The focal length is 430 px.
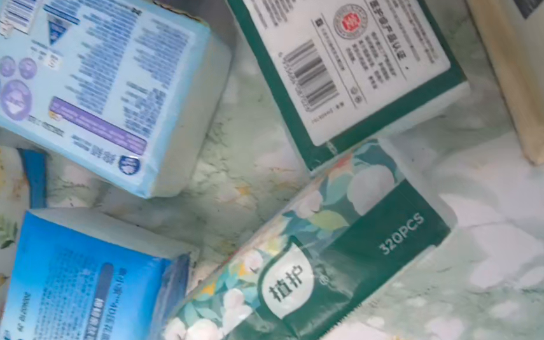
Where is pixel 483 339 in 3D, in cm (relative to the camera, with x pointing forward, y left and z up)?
(26.5, -13.3, -10.1)

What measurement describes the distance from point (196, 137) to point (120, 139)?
0.052m

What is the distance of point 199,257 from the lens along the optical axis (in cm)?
29.5

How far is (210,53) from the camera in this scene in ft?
0.848

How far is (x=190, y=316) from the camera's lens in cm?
20.1

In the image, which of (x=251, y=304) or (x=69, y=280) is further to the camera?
(x=69, y=280)

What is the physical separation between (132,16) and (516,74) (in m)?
0.216

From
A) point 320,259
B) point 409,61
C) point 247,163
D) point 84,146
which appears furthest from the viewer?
point 247,163

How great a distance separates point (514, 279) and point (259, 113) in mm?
189

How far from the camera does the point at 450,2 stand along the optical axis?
0.921ft

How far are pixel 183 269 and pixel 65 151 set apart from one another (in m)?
0.098

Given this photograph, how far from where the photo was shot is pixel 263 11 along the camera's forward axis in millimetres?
244

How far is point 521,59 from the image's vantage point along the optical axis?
234mm

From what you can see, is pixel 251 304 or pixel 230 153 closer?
pixel 251 304

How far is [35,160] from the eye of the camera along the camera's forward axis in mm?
307

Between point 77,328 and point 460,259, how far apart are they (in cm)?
23.4

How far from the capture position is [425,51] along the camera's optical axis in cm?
22.7

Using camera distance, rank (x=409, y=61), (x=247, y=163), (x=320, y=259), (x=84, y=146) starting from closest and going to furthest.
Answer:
(x=320, y=259) → (x=409, y=61) → (x=84, y=146) → (x=247, y=163)

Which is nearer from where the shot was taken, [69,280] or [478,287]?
[69,280]

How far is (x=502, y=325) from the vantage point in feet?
0.866

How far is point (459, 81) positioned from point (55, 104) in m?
0.226

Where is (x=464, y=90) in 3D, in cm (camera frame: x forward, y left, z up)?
(22.5, -9.7, 3.6)

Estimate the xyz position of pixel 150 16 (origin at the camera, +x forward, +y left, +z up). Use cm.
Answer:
(25.3, 7.0, 8.1)
